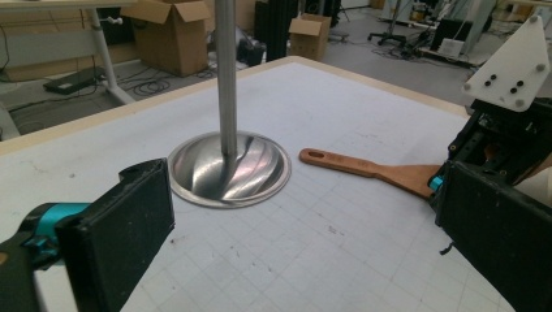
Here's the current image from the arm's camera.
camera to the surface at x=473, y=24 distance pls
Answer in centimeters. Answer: 294.4
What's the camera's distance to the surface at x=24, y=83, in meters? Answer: 1.936
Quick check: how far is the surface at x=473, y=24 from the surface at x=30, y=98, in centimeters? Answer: 395.0
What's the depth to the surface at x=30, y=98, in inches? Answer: 70.4
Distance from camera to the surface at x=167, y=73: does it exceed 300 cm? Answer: Nope.
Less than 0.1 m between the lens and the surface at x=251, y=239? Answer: Nope.
